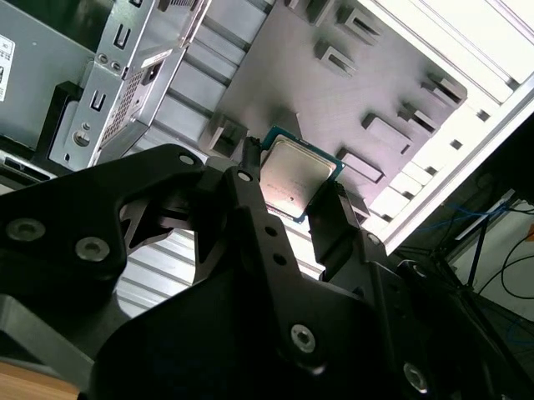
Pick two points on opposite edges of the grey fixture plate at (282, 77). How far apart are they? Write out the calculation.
Actual span ≈ 21.5 cm
Opposite edges: (255, 40), (427, 140)
Span in pixels = √((427 - 255)² + (140 - 40)²) = 199 px
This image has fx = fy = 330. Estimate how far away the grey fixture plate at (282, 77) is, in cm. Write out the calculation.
Distance = focal length · actual span / span in pixels = 330 · 21.5 / 199 = 35.7 cm
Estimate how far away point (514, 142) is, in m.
1.180
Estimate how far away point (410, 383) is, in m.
0.064
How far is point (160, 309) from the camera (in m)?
0.064
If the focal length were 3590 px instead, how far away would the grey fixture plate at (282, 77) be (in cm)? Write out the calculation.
Distance = focal length · actual span / span in pixels = 3590 · 21.5 / 199 = 387.9 cm
